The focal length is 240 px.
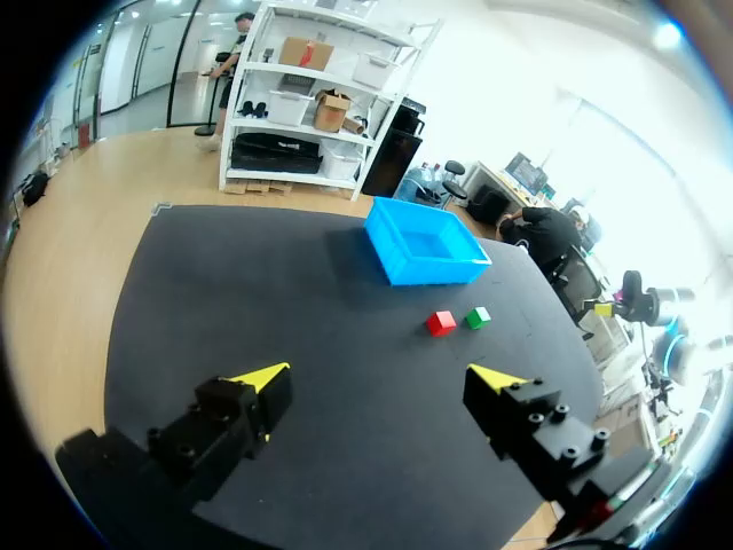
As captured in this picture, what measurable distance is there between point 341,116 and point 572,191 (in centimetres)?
275.1

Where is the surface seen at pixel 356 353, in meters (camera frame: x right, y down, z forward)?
(-0.026, 0.094, 0.299)

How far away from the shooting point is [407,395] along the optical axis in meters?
0.284

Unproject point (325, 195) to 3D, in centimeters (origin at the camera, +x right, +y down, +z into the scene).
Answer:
(-42.6, -70.4, 188.1)

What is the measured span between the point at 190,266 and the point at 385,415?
32.8cm

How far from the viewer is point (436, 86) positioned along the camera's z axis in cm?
167.8

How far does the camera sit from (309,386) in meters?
0.246

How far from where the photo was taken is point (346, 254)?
0.411 metres

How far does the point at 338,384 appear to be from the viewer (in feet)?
0.857

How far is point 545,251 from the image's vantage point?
5.411ft

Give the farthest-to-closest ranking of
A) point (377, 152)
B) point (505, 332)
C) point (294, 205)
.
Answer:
point (377, 152), point (294, 205), point (505, 332)

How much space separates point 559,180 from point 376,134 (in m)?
2.369

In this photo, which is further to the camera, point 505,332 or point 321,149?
point 321,149

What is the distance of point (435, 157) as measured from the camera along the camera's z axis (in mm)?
2284

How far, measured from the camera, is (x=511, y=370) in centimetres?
38.2

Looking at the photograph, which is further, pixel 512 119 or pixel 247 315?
pixel 512 119

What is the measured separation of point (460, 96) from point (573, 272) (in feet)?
6.721

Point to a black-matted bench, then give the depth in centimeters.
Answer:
(285, 299), 30.7 centimeters
